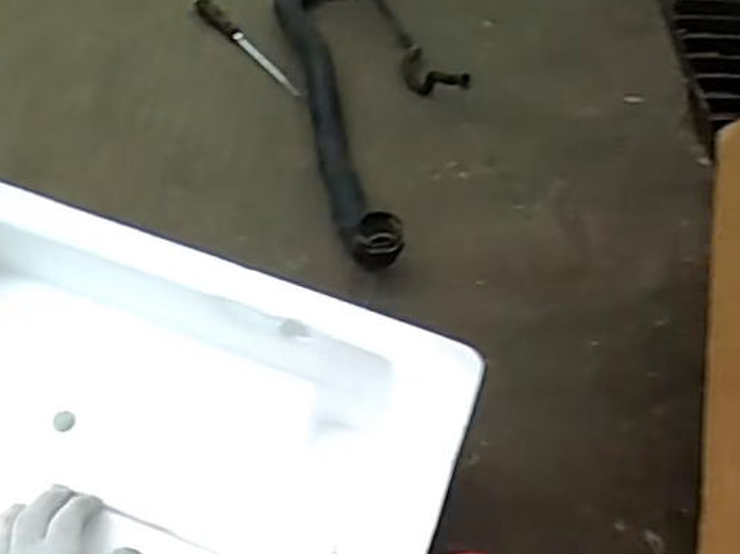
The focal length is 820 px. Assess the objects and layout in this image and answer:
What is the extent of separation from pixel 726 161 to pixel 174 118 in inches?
27.46

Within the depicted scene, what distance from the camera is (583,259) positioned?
99.7cm

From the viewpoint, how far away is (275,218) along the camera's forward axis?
3.332 feet

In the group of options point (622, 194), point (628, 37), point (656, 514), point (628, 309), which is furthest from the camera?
point (628, 37)

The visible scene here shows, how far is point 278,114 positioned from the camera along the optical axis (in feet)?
3.730

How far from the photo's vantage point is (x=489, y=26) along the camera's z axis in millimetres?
1230

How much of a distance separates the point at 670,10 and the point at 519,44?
10.00 inches

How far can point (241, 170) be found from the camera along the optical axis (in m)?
1.093

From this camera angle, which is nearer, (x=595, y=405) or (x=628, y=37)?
(x=595, y=405)

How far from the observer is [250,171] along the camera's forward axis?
1.094 m

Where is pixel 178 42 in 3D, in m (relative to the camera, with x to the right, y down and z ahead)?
(-0.286, -0.352, 1.217)

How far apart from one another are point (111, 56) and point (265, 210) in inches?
16.84

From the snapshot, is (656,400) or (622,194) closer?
(656,400)

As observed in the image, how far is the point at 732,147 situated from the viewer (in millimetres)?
773

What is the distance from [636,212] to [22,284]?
72.4cm

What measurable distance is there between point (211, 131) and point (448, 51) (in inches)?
14.58

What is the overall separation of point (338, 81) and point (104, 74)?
358 millimetres

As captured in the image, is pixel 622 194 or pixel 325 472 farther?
pixel 622 194

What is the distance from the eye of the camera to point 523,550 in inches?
31.68

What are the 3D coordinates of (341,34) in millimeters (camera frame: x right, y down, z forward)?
(-42, -349, 1186)

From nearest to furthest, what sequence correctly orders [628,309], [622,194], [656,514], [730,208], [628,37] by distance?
[730,208]
[656,514]
[628,309]
[622,194]
[628,37]

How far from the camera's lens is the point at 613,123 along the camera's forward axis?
1130 millimetres

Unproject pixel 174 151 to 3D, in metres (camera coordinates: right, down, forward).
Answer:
(-0.259, -0.166, 1.078)
